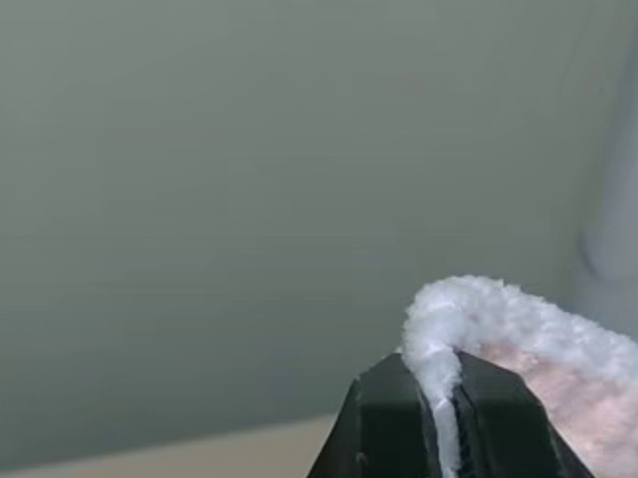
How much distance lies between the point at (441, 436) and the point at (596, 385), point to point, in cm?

3.3 centimetres

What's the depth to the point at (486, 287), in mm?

103 millimetres

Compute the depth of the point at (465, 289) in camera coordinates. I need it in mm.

100 millimetres

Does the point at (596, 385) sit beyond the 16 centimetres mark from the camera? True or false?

false

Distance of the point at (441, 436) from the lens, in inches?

3.0 inches

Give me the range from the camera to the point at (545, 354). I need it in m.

0.098 metres

